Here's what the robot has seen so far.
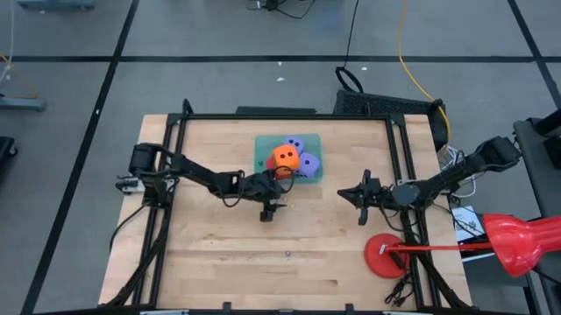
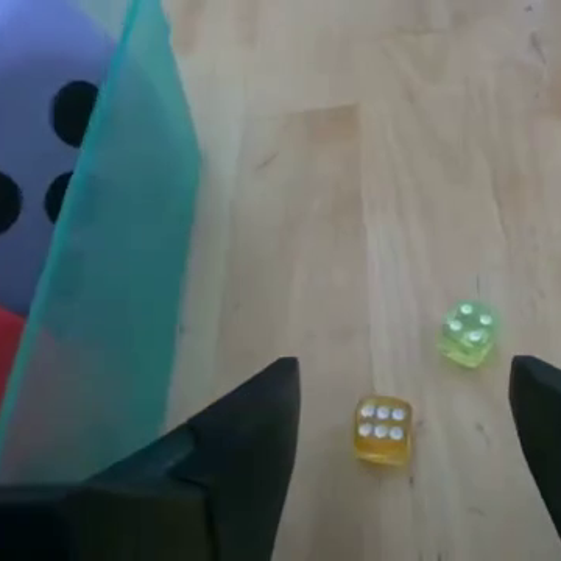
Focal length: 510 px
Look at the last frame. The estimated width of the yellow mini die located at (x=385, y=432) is 13 mm.
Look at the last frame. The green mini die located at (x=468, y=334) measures 15 mm across.
